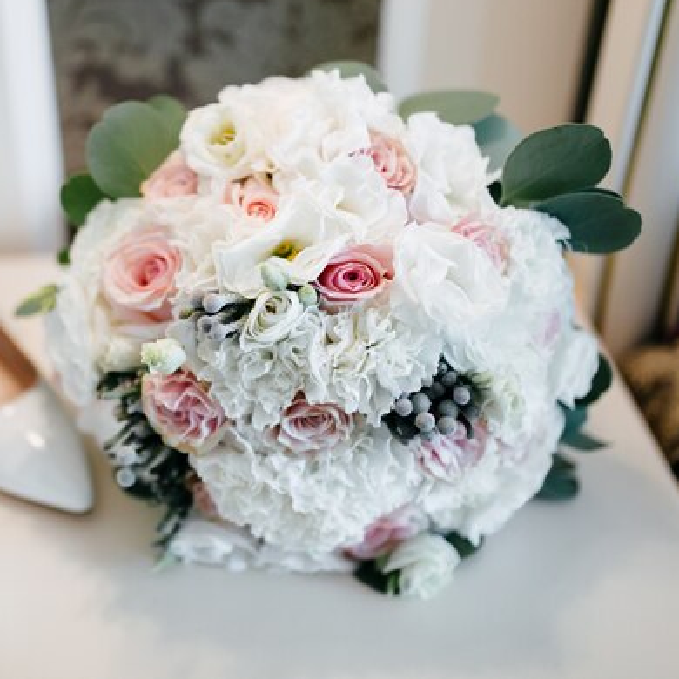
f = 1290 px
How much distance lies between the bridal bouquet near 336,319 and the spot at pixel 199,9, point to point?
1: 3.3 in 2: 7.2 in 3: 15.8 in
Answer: 3
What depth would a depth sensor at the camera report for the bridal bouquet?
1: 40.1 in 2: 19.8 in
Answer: 2
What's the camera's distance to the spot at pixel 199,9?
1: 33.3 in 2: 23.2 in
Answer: 1
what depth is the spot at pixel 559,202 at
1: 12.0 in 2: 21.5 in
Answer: 2
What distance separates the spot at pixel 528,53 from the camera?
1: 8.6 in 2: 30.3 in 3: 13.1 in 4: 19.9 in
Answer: 2
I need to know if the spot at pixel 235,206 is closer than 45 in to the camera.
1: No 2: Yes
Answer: 2
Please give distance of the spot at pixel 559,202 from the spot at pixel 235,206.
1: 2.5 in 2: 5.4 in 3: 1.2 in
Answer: 2
